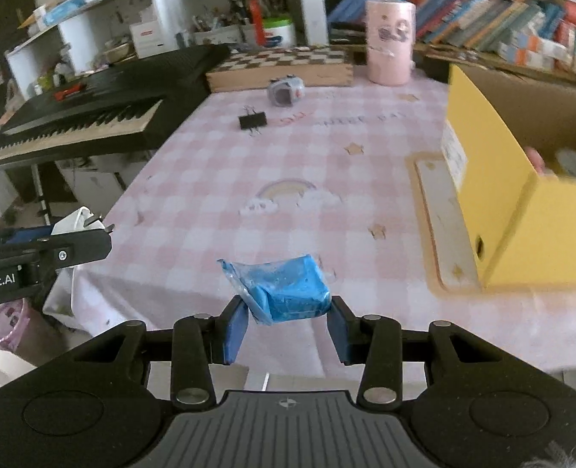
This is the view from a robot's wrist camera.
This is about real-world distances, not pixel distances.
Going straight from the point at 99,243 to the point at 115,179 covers 112 centimeters.
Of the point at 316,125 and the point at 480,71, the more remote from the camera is the point at 316,125.
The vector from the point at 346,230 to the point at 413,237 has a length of 6 centimeters.
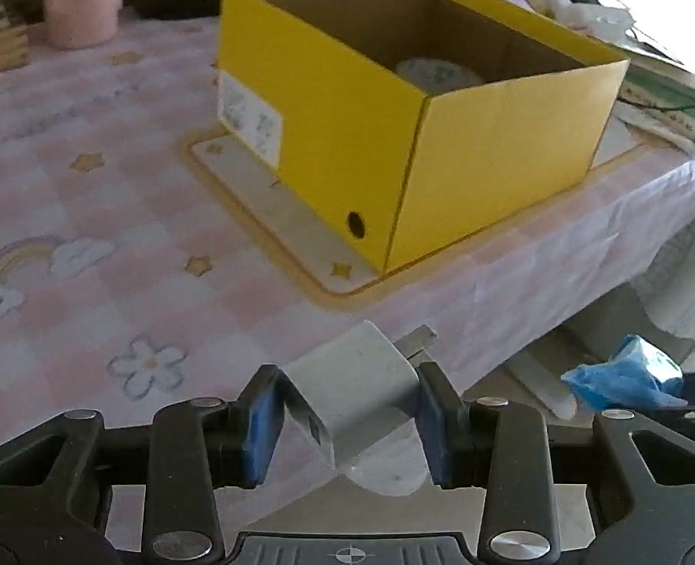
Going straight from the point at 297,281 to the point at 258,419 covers 22 centimeters.
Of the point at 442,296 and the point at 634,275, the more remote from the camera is the point at 634,275.
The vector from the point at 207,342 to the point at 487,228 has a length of 21 centimeters.
